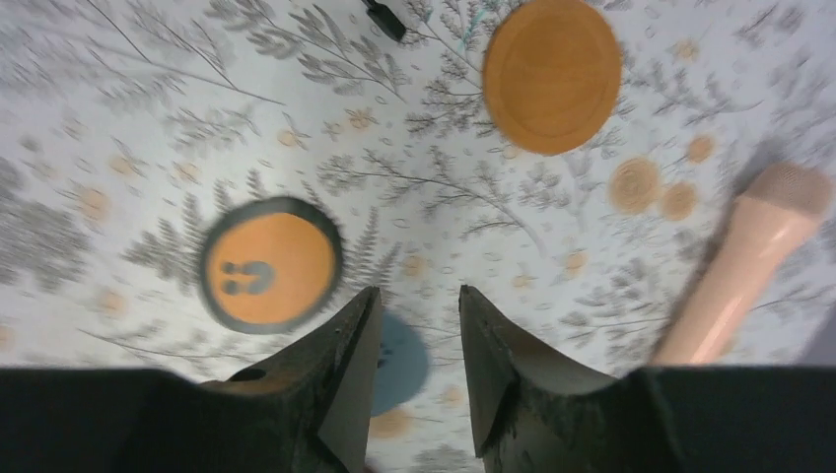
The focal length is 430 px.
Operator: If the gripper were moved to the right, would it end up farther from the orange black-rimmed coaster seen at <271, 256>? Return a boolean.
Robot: true
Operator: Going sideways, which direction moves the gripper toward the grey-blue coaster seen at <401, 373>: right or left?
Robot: left
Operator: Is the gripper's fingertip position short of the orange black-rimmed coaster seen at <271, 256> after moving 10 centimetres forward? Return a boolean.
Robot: false
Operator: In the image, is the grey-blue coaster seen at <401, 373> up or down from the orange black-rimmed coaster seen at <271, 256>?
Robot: down
